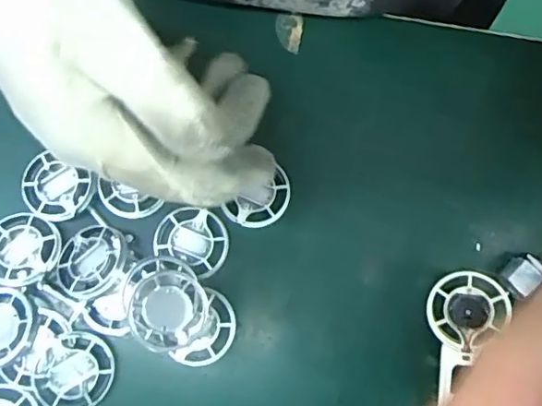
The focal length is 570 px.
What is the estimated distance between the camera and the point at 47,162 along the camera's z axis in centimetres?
30.4

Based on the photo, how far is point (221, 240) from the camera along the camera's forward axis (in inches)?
11.95

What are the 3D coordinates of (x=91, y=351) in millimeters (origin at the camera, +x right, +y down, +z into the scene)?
(-91, 75, 288)

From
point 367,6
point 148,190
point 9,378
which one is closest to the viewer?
point 148,190

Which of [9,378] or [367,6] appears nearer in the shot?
[9,378]

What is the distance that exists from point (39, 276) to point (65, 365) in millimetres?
47

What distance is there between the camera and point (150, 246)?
0.31 meters

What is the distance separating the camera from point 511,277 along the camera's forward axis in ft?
1.00

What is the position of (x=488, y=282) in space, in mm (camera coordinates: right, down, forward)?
(111, 40, 293)

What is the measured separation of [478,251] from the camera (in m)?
0.32

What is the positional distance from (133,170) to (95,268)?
0.09 metres

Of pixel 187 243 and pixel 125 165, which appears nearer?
pixel 125 165

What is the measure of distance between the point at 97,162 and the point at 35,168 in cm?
11.0

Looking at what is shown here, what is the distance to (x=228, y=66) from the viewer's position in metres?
0.26

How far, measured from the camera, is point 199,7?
1.069 feet

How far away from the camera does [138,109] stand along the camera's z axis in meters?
0.20

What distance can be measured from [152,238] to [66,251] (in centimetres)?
4.5

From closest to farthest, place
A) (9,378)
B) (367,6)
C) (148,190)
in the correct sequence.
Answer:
(148,190), (9,378), (367,6)

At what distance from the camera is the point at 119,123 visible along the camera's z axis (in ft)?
0.69

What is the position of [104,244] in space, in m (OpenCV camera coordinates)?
(-0.086, 0.021, 0.293)

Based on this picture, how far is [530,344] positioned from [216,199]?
0.403ft

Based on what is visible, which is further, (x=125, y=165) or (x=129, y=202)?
(x=129, y=202)

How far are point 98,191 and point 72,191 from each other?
1.3cm
